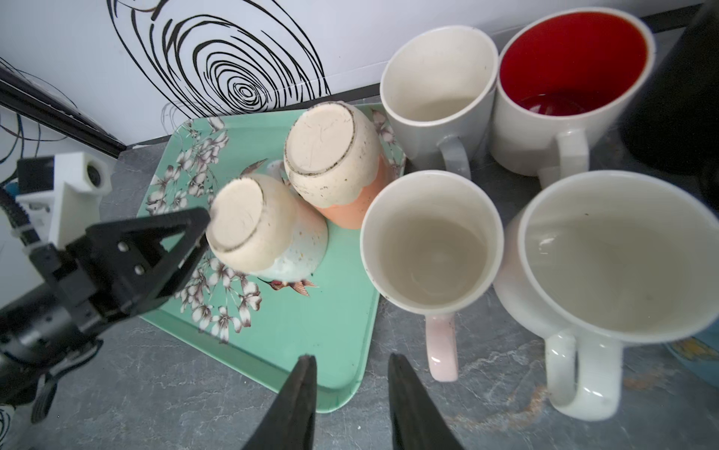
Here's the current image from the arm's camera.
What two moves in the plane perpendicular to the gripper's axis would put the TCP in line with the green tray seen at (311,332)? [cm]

Go 4.4 centimetres to the left and 12.3 centimetres down.

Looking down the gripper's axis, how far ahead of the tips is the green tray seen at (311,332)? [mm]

125 millimetres from the fingertips.

